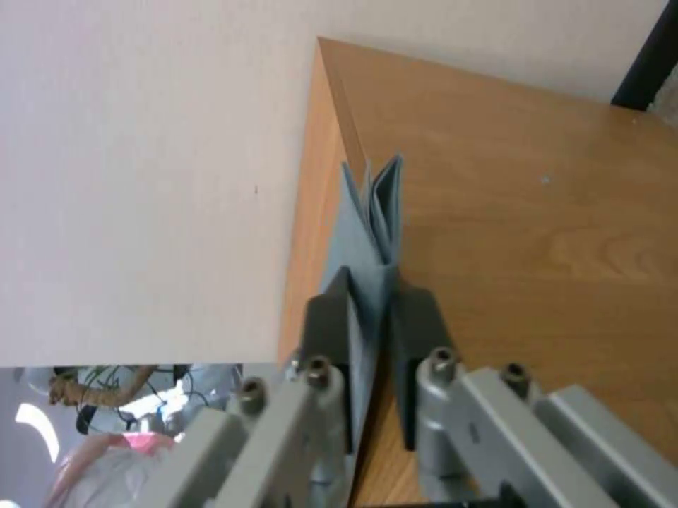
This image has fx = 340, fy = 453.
- Is the folded grey strip at pixel [371, 218] at less than 230 mm from the camera?
- yes
- Tell me how far it is between the spot at [232, 255] and the folded grey strip at pixel [371, 218]. No need to be exact. Answer in a sentence.
- The distance is about 352 mm.
- What's the distance between the spot at [587, 331] and the spot at [115, 214]? No need to be exact. Answer in a sentence.
- It comes to 441 mm.
- Camera distance of the spot at [352, 114]? No need to be exact. Tell me briefly.
- Looks like 240 mm.
- depth from camera for the spot at [115, 214]
No need to be exact. Answer in a sentence.
- The depth is 391 mm.
- Which is nearer to us in this shot, the spot at [246, 197] or the spot at [29, 76]? Answer in a sentence.
- The spot at [29, 76] is nearer the lens.
- Give me the range from the camera to the spot at [587, 331]. No need to be exact. Answer in a sentence.
- It's 156 mm away.
